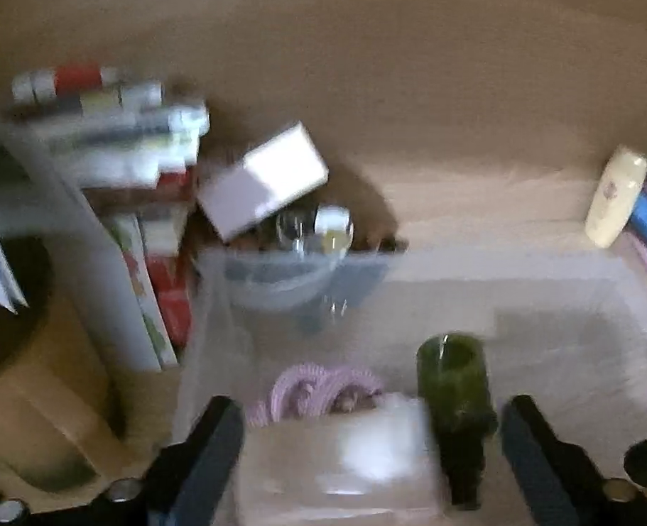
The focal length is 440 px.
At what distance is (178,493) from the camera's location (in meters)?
0.070

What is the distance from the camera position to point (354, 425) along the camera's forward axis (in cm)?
14.1

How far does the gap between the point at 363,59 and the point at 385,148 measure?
0.242ft

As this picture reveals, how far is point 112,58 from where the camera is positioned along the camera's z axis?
0.239m

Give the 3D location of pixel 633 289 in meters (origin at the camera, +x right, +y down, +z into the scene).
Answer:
(0.192, 0.014, 0.222)

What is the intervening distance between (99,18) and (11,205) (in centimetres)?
14.3

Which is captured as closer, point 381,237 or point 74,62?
point 74,62

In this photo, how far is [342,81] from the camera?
28.4 centimetres

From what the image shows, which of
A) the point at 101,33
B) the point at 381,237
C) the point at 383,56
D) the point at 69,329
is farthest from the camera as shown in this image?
the point at 381,237

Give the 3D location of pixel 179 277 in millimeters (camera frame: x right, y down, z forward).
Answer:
(-82, 8, 238)

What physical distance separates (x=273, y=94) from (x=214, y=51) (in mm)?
51

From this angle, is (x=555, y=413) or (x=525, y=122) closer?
(x=555, y=413)

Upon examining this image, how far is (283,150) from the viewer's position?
0.236 m

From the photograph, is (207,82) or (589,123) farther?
(589,123)

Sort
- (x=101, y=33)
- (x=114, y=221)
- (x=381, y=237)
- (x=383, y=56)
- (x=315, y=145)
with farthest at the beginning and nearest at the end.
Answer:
(x=381, y=237) → (x=315, y=145) → (x=383, y=56) → (x=101, y=33) → (x=114, y=221)

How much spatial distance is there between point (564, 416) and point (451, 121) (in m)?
0.229

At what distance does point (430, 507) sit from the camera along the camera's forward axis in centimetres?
11.7

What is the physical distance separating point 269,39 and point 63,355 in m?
0.219

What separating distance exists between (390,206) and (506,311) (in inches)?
5.44

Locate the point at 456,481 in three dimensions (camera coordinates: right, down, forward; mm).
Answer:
(61, 104, 181)

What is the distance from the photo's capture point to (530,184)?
367 mm

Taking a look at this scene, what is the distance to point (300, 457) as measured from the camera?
134 millimetres

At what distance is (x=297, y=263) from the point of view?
0.228 metres
